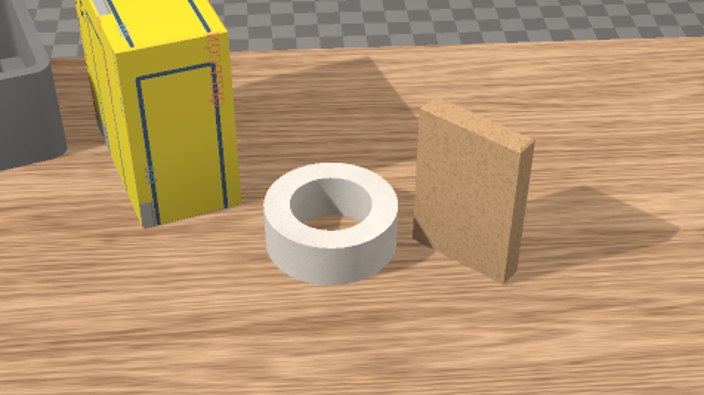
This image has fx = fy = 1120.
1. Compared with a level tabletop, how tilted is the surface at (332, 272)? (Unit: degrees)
90 degrees
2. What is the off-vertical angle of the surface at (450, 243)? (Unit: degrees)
0 degrees
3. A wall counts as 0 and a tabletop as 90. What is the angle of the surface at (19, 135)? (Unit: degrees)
0 degrees
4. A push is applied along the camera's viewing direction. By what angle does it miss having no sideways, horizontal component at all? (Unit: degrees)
51 degrees
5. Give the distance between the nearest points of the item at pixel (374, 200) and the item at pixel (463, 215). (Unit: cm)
0.6 centimetres
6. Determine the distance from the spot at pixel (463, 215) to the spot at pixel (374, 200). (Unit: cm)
3.7 centimetres
